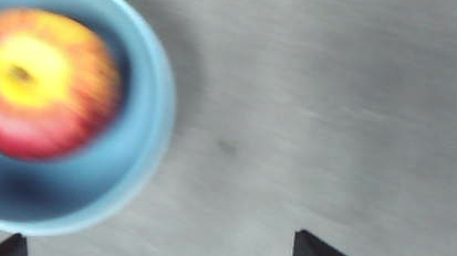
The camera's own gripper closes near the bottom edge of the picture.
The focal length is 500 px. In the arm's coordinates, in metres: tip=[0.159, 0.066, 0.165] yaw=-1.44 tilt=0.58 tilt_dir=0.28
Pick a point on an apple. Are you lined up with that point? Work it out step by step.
Apple: pixel (38, 86)
Spot straight below the gripper: (185, 238)
Gap right in the image ≈ -0.061 m
Gap up in the image ≈ 0.066 m
Image right, in the arm's axes = (cos(yaw), sin(yaw)) = (cos(-1.44), sin(-1.44)) = (0.130, -0.991)
Image up, in the arm's axes = (-sin(yaw), cos(yaw)) = (0.991, 0.130)
Move = gap right · image right + gap up · image up = -0.061 · (0.130, -0.991) + 0.066 · (0.991, 0.130) = (0.057, 0.069) m
Goal = tip + move = (0.159, 0.066) + (0.057, 0.069) = (0.216, 0.135) m
Distance to move = √(0.057² + 0.069²) = 0.089 m
Lined up (within 0.02 m)? 0.089 ≥ 0.02, so no
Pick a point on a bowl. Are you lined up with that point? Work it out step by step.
Bowl: pixel (63, 195)
Spot straight below the gripper: (185, 238)
Gap right in the image ≈ -0.059 m
Gap up in the image ≈ 0.021 m
Image right, in the arm's axes = (cos(yaw), sin(yaw)) = (cos(-1.44), sin(-1.44)) = (0.130, -0.991)
Image up, in the arm's axes = (-sin(yaw), cos(yaw)) = (0.991, 0.130)
Move = gap right · image right + gap up · image up = -0.059 · (0.130, -0.991) + 0.021 · (0.991, 0.130) = (0.013, 0.061) m
Goal = tip + move = (0.159, 0.066) + (0.013, 0.061) = (0.172, 0.127) m
Distance to move = √(0.013² + 0.061²) = 0.062 m
Lined up (within 0.02 m)? 0.062 ≥ 0.02, so no
